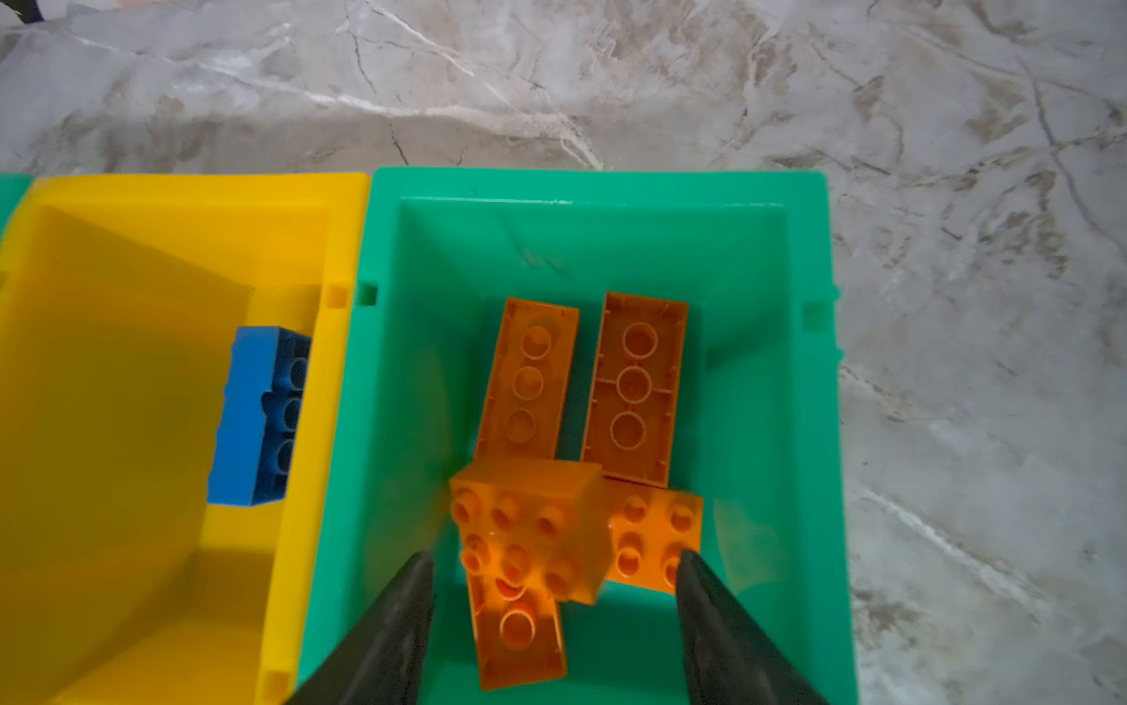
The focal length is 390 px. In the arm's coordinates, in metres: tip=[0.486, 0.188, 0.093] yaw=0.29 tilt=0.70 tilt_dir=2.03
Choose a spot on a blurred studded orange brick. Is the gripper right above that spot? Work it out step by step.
Blurred studded orange brick: at (527, 524)
Going straight down, the gripper lands at: (563, 560)
Offset right in the picture: about -0.010 m
Offset up in the picture: about 0.008 m
Picture right, in the arm's axes = (cos(yaw), sin(yaw)) = (cos(0.29), sin(0.29)) = (0.958, 0.286)
Picture up, in the arm's axes = (-sin(yaw), cos(yaw)) = (-0.286, 0.958)
Move = offset right * picture right + offset up * picture up = -0.010 * (0.958, 0.286) + 0.008 * (-0.286, 0.958) = (-0.012, 0.005) m
Goal = tip + move = (0.486, 0.188) + (-0.012, 0.005) = (0.474, 0.193) m
Distance to move = sqrt((-0.012)^2 + 0.005^2) = 0.013 m
Lined up (within 0.02 m)? 0.013 < 0.02, so yes
